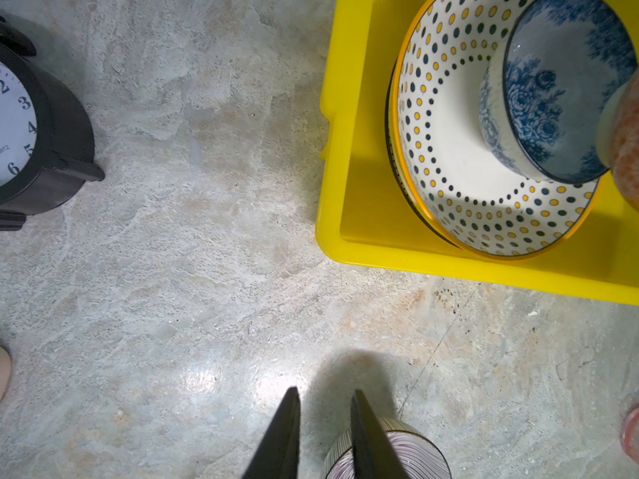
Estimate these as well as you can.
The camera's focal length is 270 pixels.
The sideways direction that takes the gripper away from the black clock is right.
camera-frame move from the blue floral bowl at column 549, row 87 to the yellow plastic bin at column 629, row 262: 14.3 cm right, 13.7 cm down and 6.8 cm forward
Since the black clock won't move, the dotted plate at column 490, row 210 must go to the left in the image to meet it.
